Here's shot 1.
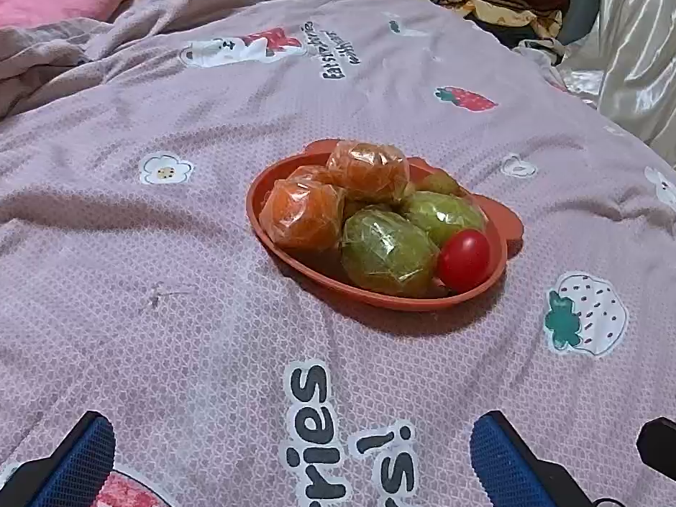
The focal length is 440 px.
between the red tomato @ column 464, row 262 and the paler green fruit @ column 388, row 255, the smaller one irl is the red tomato.
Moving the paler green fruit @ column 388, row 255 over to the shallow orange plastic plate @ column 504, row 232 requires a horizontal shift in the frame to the right.
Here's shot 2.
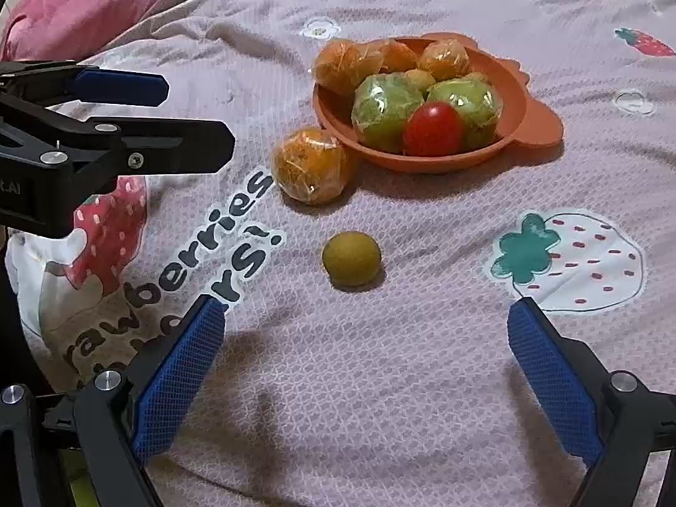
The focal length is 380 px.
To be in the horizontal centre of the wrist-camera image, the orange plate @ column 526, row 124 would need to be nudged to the left.
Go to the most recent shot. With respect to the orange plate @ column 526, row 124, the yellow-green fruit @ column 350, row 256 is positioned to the left in the frame.
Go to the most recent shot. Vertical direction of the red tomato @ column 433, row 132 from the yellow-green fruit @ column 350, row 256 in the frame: up
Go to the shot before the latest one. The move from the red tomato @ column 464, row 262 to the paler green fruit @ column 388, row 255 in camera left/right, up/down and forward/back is 4 centimeters to the left, 0 centimeters up and 0 centimeters forward.
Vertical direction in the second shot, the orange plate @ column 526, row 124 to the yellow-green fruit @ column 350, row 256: down.
